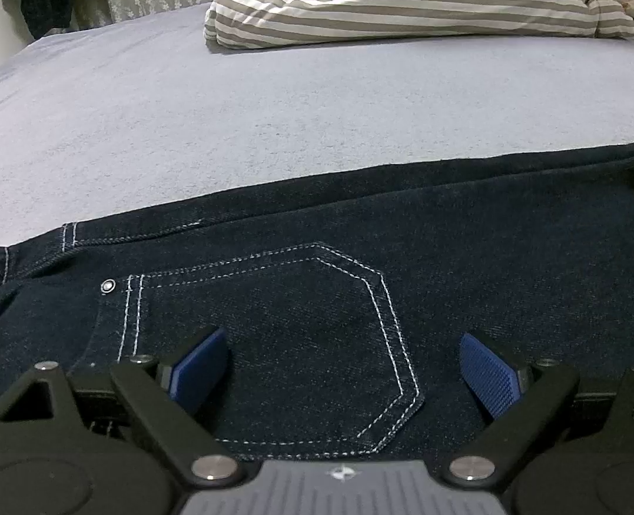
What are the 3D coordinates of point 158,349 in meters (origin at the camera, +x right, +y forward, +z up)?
(-0.059, 0.152, -0.034)

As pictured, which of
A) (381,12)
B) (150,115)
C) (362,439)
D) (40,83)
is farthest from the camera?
(40,83)

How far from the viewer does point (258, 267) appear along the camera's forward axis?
0.592 ft

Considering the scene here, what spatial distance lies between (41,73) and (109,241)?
2.687 feet

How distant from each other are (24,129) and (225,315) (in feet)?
1.509

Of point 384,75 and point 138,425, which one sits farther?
point 384,75

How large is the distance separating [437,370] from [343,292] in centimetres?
4.8

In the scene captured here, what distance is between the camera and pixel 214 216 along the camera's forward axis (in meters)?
0.202

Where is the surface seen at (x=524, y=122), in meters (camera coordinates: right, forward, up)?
(0.151, 0.285, 0.098)

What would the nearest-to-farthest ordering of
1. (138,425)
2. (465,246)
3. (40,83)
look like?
(138,425)
(465,246)
(40,83)

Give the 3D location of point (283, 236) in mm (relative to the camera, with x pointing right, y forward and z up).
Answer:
(-15, 192, 9)

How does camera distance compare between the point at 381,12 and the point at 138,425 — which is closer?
the point at 138,425

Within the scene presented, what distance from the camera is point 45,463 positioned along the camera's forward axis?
0.175 feet

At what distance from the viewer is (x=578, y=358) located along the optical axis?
129 mm

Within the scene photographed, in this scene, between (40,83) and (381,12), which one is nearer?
(381,12)

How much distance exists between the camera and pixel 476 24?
0.486 m

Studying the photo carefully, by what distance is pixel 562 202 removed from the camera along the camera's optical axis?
19.4 centimetres

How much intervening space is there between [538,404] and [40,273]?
0.211 metres

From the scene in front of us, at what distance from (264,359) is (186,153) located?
0.204 metres

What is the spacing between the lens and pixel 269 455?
116 mm

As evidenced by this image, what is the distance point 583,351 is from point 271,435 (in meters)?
0.108

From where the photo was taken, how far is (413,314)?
0.156 metres

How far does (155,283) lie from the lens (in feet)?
0.586
